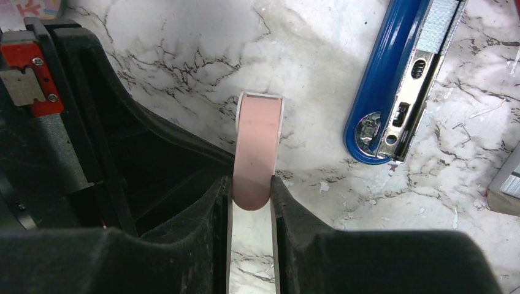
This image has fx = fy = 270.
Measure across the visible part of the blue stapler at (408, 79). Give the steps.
Physical size ≈ 3.6 cm
Edge pixels: (368, 64), (431, 88)
Size in the image = √((431 − 368)² + (88 − 64)²) = 67 px
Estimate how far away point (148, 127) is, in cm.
10.6
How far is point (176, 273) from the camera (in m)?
0.05
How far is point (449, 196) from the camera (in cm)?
17.5
